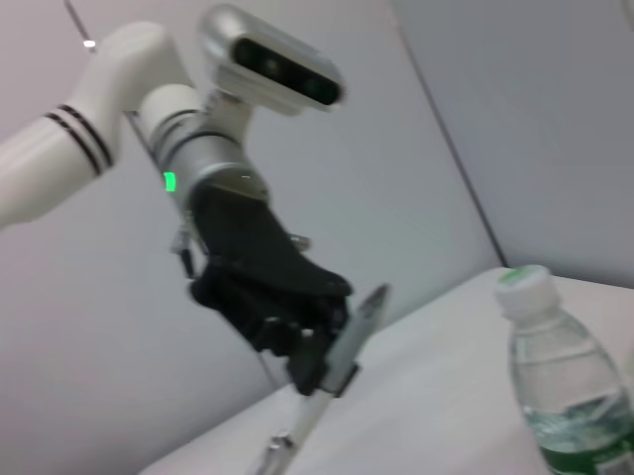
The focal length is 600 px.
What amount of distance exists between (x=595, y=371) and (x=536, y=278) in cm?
6.1

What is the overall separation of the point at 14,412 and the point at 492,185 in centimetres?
70.0

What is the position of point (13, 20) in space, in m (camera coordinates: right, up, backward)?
(-0.372, 0.263, -0.726)

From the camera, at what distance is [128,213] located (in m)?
0.779

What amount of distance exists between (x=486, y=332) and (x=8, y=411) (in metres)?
0.600

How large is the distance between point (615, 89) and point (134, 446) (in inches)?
28.08

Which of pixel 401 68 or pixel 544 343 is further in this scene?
pixel 401 68

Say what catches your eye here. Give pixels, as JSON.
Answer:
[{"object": "pen", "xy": [342, 347]}]

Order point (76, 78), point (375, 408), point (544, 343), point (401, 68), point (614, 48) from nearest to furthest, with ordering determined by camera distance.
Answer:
1. point (544, 343)
2. point (614, 48)
3. point (375, 408)
4. point (76, 78)
5. point (401, 68)

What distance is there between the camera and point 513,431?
0.517 metres

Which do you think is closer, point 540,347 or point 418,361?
point 540,347

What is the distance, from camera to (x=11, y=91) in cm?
73.2

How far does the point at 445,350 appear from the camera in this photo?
72.4 cm

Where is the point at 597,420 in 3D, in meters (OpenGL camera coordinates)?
(0.148, -0.098, -0.328)

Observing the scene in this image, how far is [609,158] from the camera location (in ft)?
2.031

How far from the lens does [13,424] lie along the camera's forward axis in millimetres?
762

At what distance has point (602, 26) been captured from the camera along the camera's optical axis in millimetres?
545

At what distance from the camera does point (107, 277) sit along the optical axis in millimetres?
779
